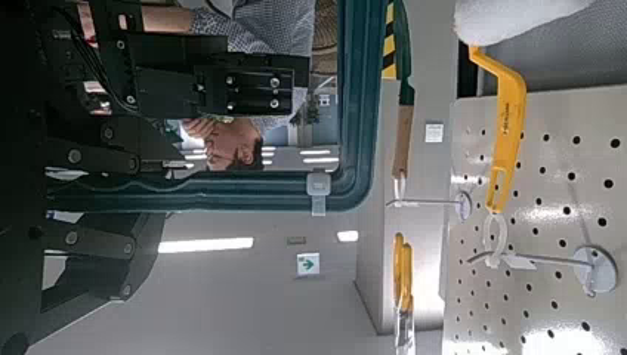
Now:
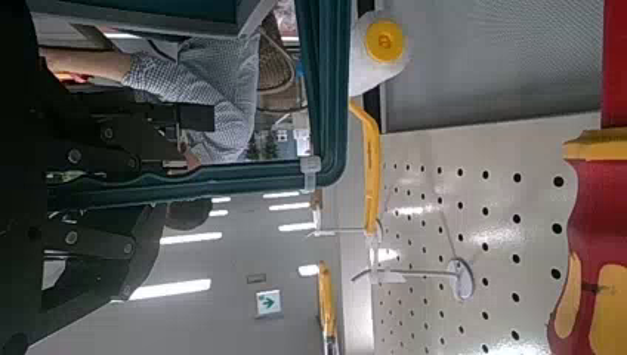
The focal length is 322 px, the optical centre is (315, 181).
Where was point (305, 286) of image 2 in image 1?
[346, 251]
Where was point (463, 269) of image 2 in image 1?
[603, 259]
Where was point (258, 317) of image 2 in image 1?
[297, 277]
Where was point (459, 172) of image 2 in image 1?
[612, 143]
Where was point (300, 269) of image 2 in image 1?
[340, 235]
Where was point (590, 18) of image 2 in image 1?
out of view
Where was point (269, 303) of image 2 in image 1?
[309, 265]
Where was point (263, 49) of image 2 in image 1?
[320, 4]
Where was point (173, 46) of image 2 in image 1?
[228, 2]
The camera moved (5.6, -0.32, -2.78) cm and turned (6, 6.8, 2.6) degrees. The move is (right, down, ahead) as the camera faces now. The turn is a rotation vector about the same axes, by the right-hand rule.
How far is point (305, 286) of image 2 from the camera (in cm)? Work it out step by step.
In image 1: (346, 251)
Lens distortion: small
With the camera's turn undone = (346, 251) rotated by (-6, -6.8, -2.6) degrees = (312, 286)
Disparity in x = 312 - 305 = 7 px, too small to triangulate
Depth by eye ≈ 360.6 cm
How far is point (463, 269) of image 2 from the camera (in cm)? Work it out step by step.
In image 1: (603, 259)
Lens distortion: small
With the camera's turn undone = (603, 259) rotated by (-6, -6.8, -2.6) degrees = (551, 275)
Disparity in x = 551 - 463 = 88 px
Pixels from centre = 551 - 315 = 236 px
Depth = (focal length × move right - pixels from centre × move ahead) / disparity = (322 × 5.6 - 236 × (-2.78)) / 88 = (1803.2 - (-656.08)) / 88 = 2459.28 / 88 = 27.9 cm
